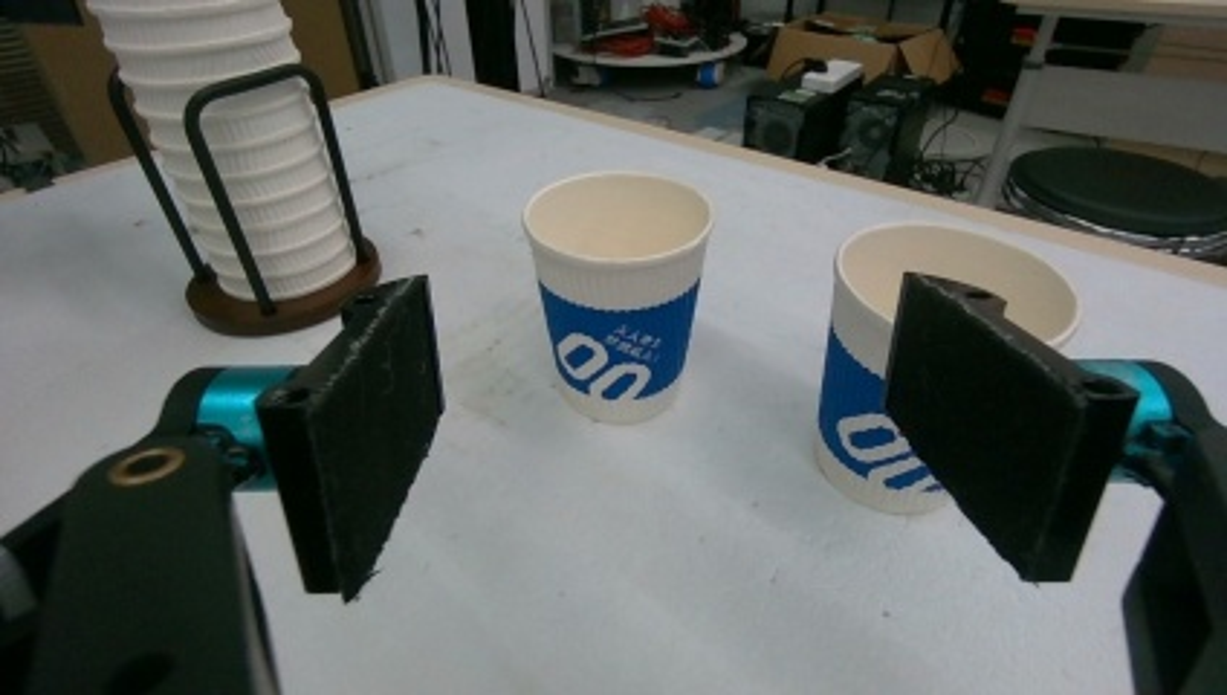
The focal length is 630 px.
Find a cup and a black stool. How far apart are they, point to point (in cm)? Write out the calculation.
Cup: pixel (614, 224), depth ~ 28.5 cm
Black stool: pixel (1112, 195), depth ~ 92.7 cm
Difference in the image plane ~ 76.3 cm
Depth difference = 92.7 - 28.5 = 64.2 cm
Total distance = sqrt(difference in the image plane**2 + depth difference**2) = sqrt(76.3**2 + 64.2**2) = 99.7 cm
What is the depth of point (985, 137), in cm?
208.6
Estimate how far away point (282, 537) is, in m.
0.238
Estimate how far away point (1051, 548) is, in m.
0.076
